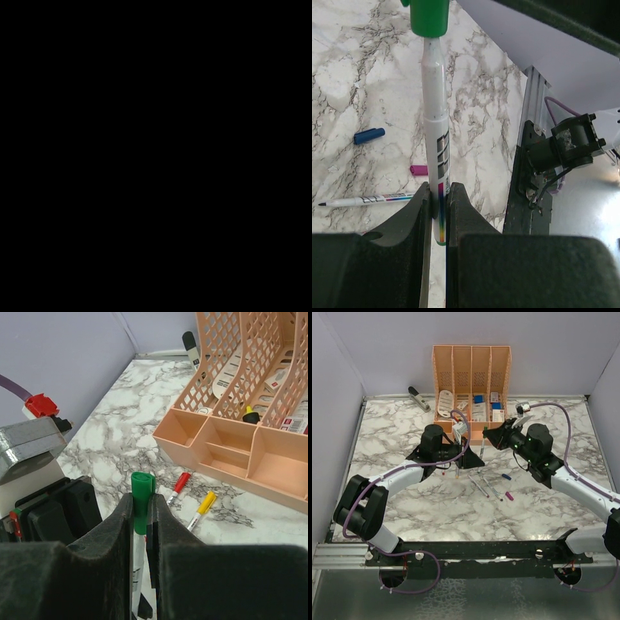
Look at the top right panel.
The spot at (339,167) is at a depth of 276 mm.
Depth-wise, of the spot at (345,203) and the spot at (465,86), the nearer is the spot at (345,203).
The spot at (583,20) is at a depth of 84 mm.
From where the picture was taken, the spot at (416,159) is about 353 mm away.
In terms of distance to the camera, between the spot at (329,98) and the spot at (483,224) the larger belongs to the spot at (329,98).
